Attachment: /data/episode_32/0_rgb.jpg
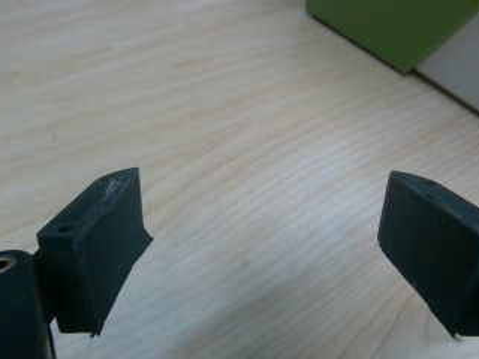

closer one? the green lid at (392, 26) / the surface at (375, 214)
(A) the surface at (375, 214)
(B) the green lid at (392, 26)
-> A
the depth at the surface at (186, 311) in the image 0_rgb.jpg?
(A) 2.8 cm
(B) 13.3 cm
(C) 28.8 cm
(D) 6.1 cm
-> B
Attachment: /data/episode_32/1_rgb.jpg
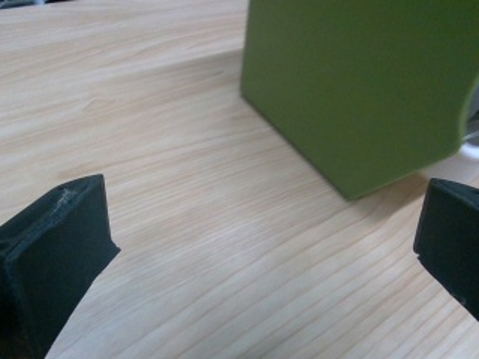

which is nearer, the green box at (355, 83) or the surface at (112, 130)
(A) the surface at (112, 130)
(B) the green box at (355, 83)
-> B
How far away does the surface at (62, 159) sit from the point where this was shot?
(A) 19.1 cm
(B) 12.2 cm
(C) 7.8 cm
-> A
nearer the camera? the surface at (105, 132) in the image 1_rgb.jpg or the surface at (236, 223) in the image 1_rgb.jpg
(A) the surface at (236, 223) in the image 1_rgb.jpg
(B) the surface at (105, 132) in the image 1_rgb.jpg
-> A
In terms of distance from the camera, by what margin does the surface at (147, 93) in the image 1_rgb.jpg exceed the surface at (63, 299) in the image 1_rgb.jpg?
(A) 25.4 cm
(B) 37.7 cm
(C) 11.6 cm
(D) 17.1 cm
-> D
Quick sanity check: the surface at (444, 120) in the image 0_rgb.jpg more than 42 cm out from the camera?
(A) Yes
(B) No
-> B
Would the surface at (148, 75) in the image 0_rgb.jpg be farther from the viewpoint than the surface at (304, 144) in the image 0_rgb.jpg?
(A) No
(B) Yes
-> B
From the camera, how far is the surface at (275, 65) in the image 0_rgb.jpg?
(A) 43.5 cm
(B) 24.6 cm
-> B
